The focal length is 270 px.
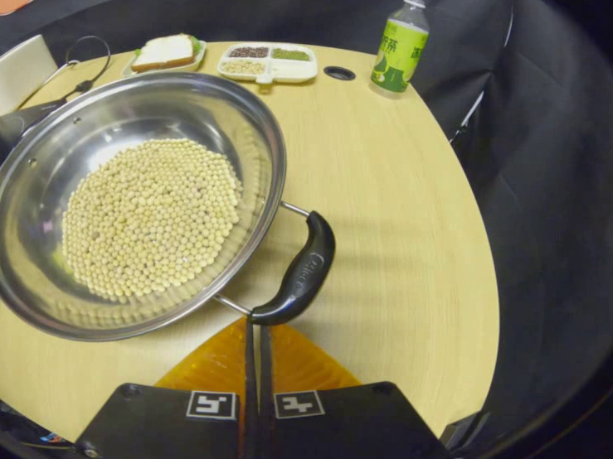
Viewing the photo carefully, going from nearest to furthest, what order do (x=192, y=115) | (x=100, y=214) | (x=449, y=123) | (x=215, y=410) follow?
1. (x=215, y=410)
2. (x=100, y=214)
3. (x=192, y=115)
4. (x=449, y=123)

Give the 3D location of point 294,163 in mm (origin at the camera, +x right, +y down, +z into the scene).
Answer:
(-11, -81, 283)

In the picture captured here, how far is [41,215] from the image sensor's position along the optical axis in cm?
17.2

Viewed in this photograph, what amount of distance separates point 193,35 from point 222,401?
785 mm

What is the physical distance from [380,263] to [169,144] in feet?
0.83

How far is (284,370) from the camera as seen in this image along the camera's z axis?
0.311 ft

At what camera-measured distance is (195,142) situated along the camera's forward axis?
24.6 centimetres

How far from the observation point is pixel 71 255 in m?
0.17

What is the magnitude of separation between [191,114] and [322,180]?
0.16 meters

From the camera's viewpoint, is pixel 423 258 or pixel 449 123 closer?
pixel 423 258

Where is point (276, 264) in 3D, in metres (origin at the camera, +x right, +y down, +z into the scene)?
(-0.025, 0.034, 0.223)

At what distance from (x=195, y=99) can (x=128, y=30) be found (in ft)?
1.83

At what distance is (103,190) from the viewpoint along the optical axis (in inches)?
8.23

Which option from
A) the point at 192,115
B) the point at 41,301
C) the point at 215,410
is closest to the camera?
the point at 215,410

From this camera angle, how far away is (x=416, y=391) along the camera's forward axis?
18.3cm

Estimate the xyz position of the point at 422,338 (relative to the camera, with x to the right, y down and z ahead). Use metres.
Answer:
(0.110, 0.111, 0.209)

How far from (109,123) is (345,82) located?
0.37 metres

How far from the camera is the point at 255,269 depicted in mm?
218

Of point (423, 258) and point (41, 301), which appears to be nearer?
point (41, 301)

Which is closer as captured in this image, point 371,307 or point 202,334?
point 202,334

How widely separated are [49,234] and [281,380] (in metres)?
0.27

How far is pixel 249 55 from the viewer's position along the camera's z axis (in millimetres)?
381

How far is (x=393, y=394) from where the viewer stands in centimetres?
7.0
